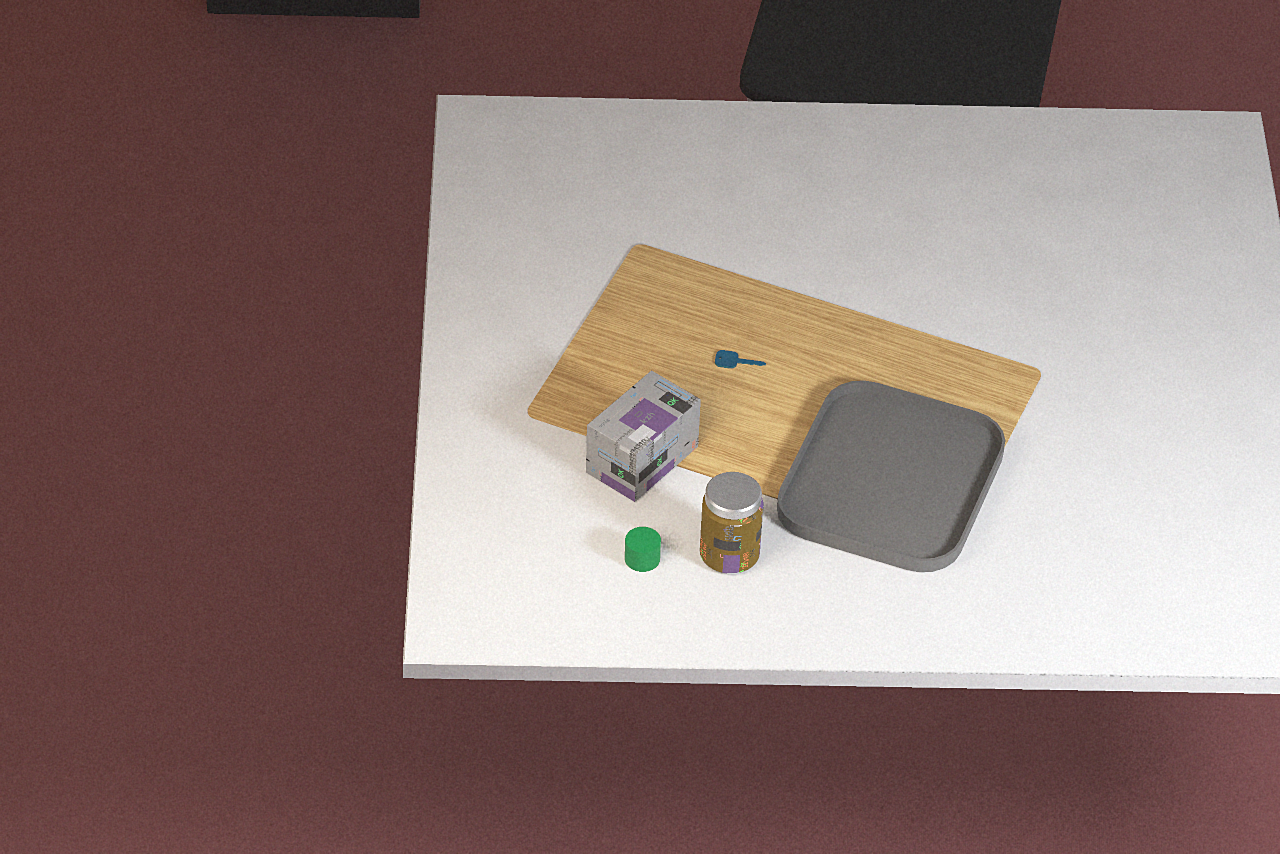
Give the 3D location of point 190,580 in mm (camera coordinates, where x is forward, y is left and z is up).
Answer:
(5391, 647, -221)

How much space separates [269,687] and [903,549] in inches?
53.44

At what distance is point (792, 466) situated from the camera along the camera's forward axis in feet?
13.966

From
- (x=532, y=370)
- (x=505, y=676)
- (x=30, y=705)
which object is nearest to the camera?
(x=505, y=676)

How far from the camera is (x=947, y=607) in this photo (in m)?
4.140

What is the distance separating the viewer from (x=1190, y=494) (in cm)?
427.2

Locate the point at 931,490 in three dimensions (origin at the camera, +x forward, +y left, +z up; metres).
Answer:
(4.258, -0.332, -0.072)

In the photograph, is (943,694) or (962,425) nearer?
(962,425)

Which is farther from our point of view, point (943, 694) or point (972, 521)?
point (943, 694)

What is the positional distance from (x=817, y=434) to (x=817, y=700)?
102.1 cm

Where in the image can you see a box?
(642, 435)

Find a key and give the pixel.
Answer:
[733,359]

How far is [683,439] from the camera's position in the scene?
167.71 inches

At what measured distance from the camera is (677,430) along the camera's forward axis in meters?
4.236

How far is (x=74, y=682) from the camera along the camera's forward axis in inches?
206.71

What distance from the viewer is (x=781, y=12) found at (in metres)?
5.608

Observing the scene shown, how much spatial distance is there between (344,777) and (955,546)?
127.7 centimetres

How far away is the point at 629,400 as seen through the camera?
4240mm

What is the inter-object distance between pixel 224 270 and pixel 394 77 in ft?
1.750
